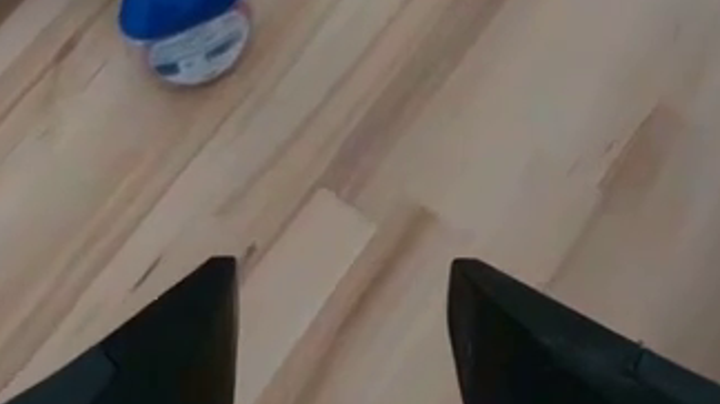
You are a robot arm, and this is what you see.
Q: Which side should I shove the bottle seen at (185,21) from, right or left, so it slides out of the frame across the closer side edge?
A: Right.
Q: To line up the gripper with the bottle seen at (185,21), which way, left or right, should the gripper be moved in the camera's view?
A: Left.
